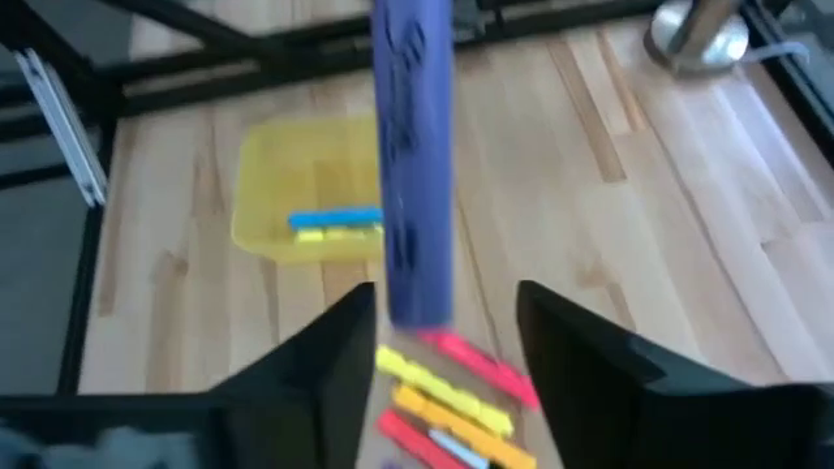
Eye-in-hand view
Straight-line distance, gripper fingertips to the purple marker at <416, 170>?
It measures 1.5 inches.
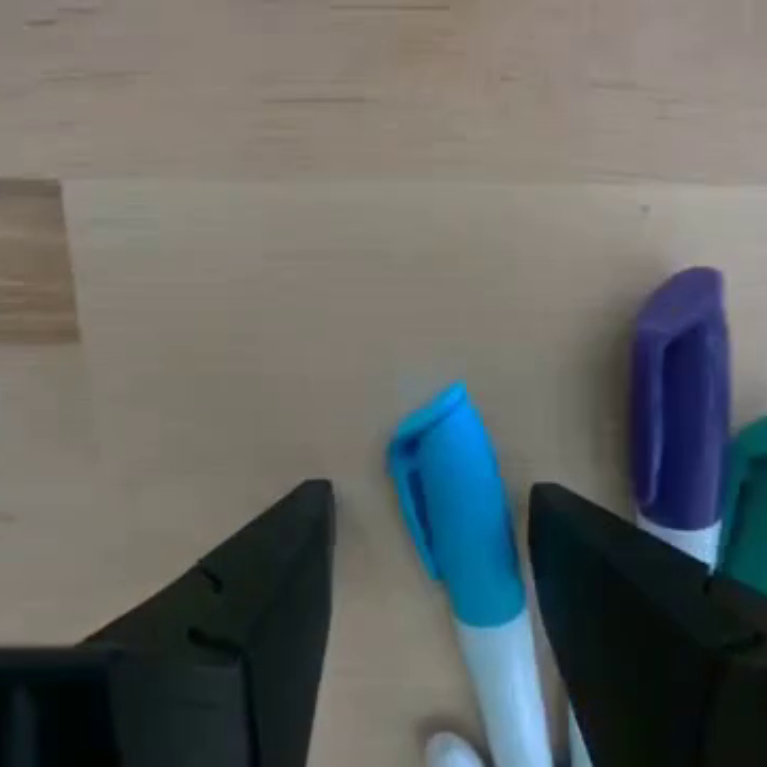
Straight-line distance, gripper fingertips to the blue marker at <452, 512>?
It measures 0.4 inches.
